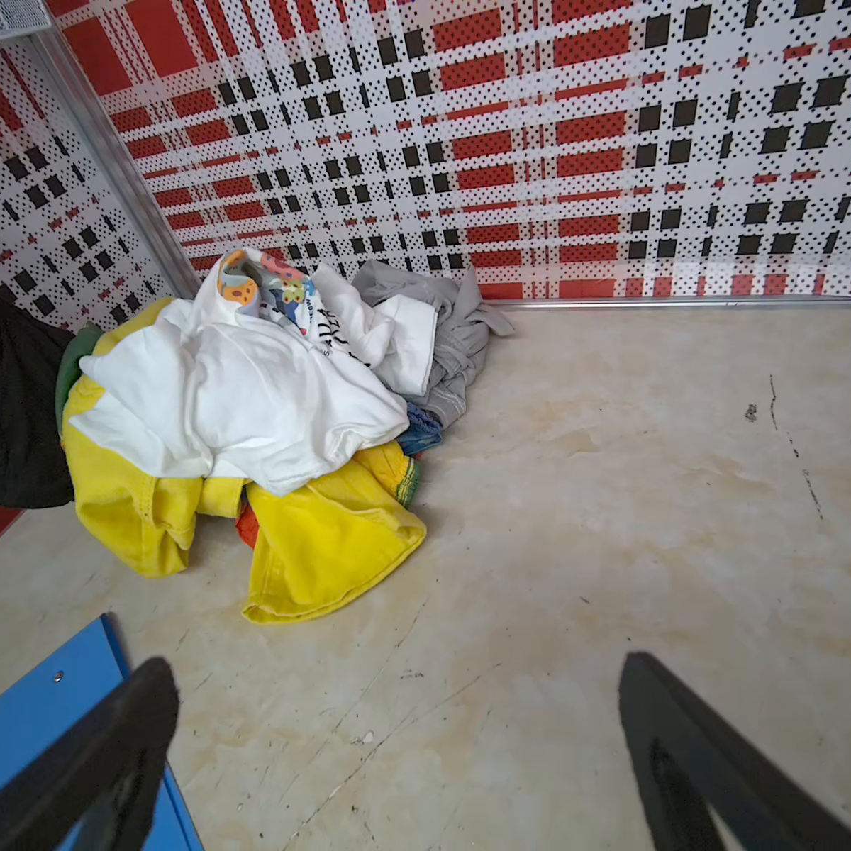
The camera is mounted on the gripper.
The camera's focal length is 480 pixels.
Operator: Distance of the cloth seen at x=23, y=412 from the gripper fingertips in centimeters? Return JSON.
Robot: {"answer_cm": 41.6}
